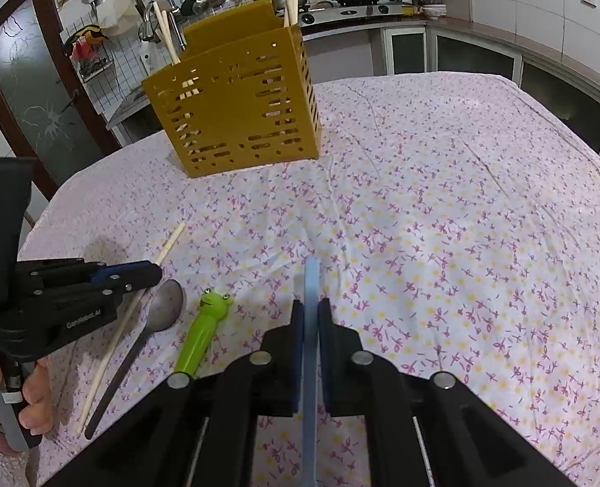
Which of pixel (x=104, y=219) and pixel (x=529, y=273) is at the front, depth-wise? Pixel (x=529, y=273)
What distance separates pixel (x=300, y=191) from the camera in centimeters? Approx. 22.3 centimetres
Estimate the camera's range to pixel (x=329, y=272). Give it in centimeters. Approx. 16.7 centimetres
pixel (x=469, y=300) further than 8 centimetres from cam Yep
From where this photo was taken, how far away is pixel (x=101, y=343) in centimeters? Approx. 17.1 centimetres
